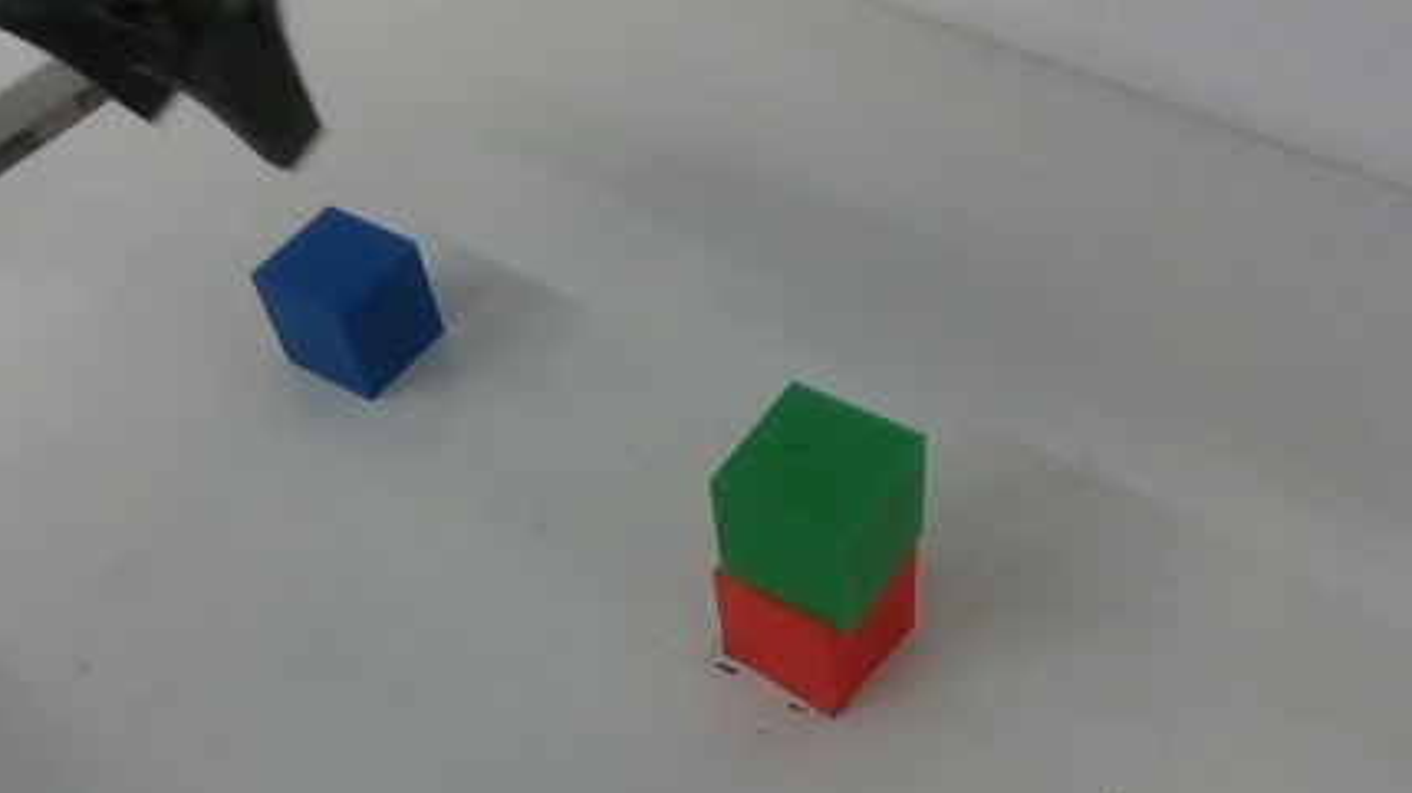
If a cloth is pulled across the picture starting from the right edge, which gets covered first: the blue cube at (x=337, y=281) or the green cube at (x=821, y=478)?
The green cube
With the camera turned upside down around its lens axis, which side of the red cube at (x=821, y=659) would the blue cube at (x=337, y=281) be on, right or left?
Right
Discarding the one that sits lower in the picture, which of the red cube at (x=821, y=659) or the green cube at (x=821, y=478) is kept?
The green cube
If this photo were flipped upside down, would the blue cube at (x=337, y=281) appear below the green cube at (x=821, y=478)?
Yes
